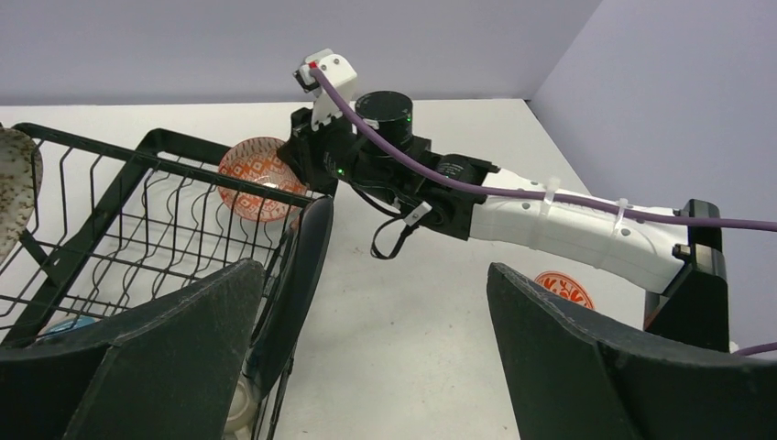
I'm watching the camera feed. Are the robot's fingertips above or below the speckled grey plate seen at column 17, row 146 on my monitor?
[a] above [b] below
b

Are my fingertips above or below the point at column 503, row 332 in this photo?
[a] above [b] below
a

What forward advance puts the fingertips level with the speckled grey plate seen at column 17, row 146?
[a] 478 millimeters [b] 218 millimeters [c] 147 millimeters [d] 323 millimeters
c

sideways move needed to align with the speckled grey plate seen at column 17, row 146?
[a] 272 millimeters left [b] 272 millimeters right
a

